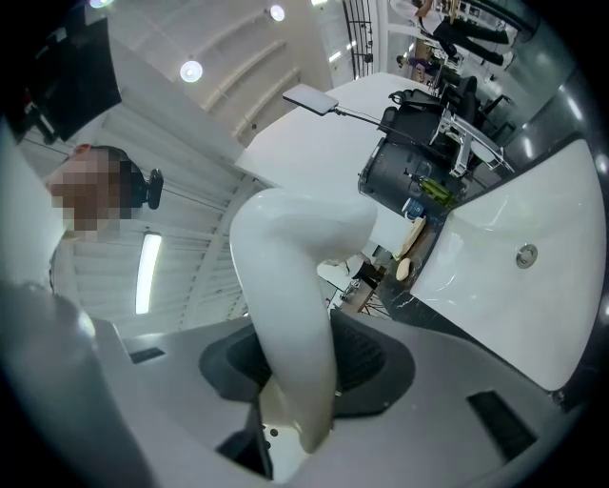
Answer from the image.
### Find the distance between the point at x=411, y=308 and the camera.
The camera is 11in from the point at x=411, y=308.

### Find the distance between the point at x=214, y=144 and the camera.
The camera is 49in from the point at x=214, y=144.

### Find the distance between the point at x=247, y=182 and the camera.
The camera is 78in from the point at x=247, y=182.

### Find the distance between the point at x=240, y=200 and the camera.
The camera is 80in from the point at x=240, y=200.

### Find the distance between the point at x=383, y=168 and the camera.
The camera is 45in from the point at x=383, y=168.

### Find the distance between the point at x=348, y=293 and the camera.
The camera is 73in from the point at x=348, y=293.

